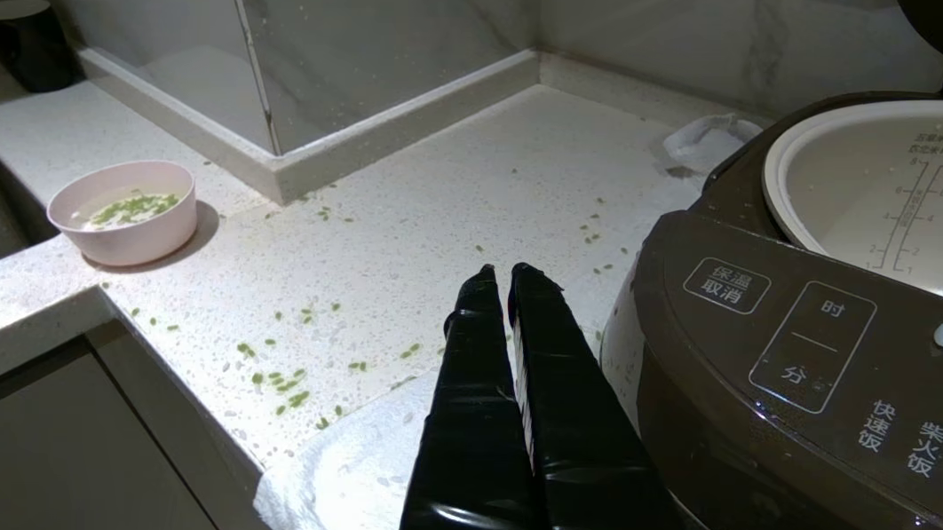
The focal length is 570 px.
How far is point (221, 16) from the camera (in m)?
0.492
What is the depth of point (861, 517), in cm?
12.6
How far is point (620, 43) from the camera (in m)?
0.704
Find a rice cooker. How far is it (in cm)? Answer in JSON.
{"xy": [818, 350], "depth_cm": 15.6}
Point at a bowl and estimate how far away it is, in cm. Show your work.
Position in the image: (128, 243)
Endpoints: (59, 229), (195, 199)
Size in the image = sqrt((195 - 59)^2 + (229 - 199)^2) = 139 px
True size: about 12.4 cm
Distance from the camera = focal length * true size / size in the image = 570 * 12.4 / 139 = 50.8 cm
